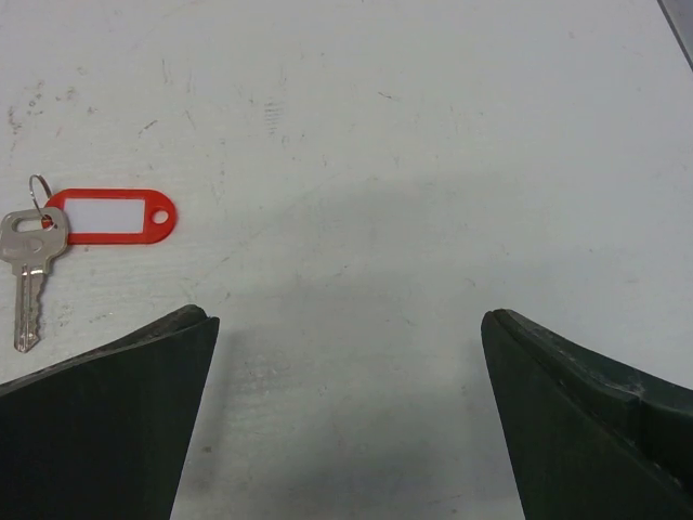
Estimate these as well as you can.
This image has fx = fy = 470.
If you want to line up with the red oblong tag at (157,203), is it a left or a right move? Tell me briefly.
That's left.
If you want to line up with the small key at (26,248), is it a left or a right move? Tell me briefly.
That's left.
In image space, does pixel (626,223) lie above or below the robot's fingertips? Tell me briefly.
In the 2D image, pixel (626,223) is above the robot's fingertips.
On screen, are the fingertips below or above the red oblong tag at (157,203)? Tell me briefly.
The fingertips appear below the red oblong tag at (157,203) in the shot.
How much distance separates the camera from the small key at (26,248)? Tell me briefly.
The depth is 6.9 inches.
